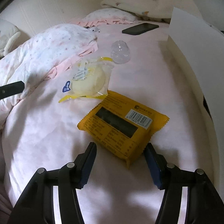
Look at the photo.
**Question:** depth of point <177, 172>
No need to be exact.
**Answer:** 59 millimetres

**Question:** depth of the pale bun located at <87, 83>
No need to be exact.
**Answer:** 179 millimetres

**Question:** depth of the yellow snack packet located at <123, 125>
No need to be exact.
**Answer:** 130 millimetres

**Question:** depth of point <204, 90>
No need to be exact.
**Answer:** 81 millimetres

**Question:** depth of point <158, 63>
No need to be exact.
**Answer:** 191 millimetres

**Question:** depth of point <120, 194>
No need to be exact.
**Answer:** 98 millimetres

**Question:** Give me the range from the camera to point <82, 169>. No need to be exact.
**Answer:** 73 millimetres

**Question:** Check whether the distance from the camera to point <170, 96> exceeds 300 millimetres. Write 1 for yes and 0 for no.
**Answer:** 0

